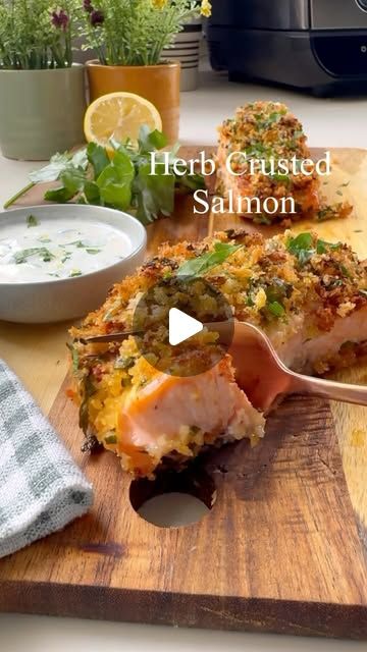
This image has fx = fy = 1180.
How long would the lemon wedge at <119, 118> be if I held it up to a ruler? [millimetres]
Looks like 63 millimetres.

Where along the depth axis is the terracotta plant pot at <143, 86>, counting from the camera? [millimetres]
1038 millimetres from the camera.

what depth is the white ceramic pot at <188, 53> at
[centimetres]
Somewhere near 134.6 centimetres.

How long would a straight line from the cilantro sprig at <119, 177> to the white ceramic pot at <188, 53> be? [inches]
About 20.5 inches, straight-line.

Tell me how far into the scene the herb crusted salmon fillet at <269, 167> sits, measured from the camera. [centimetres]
I'd say 90.8 centimetres.

